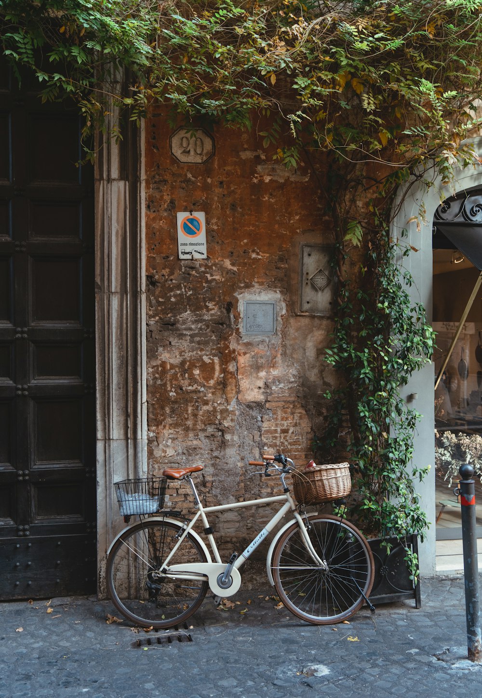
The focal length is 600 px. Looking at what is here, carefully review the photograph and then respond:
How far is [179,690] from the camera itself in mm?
3334

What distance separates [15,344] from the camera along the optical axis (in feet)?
14.9

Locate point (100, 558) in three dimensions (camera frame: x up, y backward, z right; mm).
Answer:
(-1589, -4555, -1069)

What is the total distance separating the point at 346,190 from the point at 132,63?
1891 mm

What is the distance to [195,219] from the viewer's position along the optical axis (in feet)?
15.4

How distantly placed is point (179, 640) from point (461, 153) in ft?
13.4

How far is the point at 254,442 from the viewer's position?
484cm

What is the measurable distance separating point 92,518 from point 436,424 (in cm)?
319

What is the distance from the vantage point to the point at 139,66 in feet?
13.9

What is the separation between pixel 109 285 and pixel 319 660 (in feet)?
9.63

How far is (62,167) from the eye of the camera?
15.2 feet

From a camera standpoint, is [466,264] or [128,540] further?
[466,264]

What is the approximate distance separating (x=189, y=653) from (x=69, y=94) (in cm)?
401

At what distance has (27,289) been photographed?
14.9 feet

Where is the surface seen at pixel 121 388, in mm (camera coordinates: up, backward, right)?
(-296, -4562, -906)

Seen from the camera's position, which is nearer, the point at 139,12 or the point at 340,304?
the point at 139,12

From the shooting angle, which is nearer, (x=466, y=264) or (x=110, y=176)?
(x=110, y=176)

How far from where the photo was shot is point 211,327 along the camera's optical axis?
4770 mm

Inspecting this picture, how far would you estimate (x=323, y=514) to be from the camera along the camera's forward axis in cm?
425

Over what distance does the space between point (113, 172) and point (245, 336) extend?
1.61m

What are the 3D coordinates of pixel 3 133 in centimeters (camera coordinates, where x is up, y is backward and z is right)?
(163, -454, -180)
